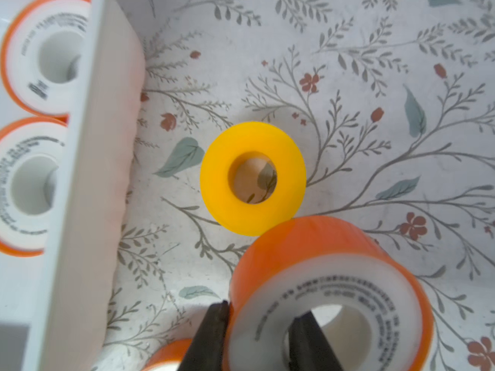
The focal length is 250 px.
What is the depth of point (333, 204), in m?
0.161
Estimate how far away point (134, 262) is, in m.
0.160
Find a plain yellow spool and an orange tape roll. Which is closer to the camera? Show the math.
Plain yellow spool: pixel (252, 139), depth ≈ 14.1 cm
Orange tape roll: pixel (315, 267), depth ≈ 7.9 cm
Compare the depths: 7.9 < 14.1
Closer: orange tape roll
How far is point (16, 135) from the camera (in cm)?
14.6
